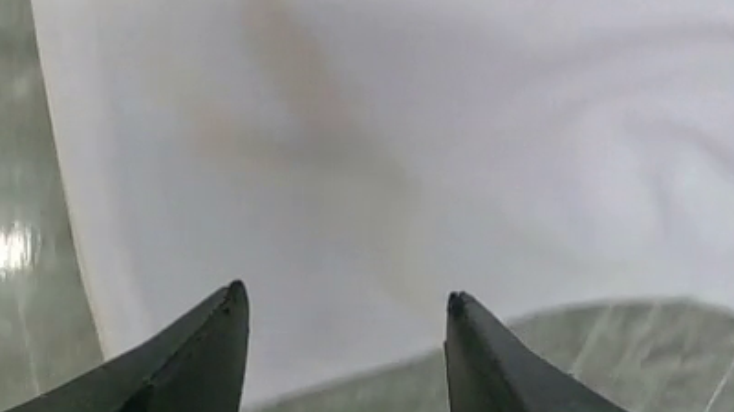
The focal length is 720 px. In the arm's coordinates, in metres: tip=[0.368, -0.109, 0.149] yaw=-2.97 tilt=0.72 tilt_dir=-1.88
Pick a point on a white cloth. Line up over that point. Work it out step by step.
White cloth: pixel (396, 43)
Going straight down, the gripper lands at: (227, 179)
Error right in the image ≈ 0.069 m
Error up in the image ≈ 0.051 m
Image right, in the arm's axes = (cos(yaw), sin(yaw)) = (cos(-2.97), sin(-2.97)) = (-0.985, -0.171)
Image up, in the arm's axes = (-sin(yaw), cos(yaw)) = (0.171, -0.985)
Move = error right · image right + error up · image up = 0.069 · (-0.985, -0.171) + 0.051 · (0.171, -0.985) = (-0.059, -0.062) m
Target = tip + move = (0.368, -0.109) + (-0.059, -0.062) = (0.309, -0.171) m
Length of the move = √((-0.059)² + (-0.062)²) = 0.086 m
Lined up before the move (within 0.02 m)? 0.086 ≥ 0.02, so no
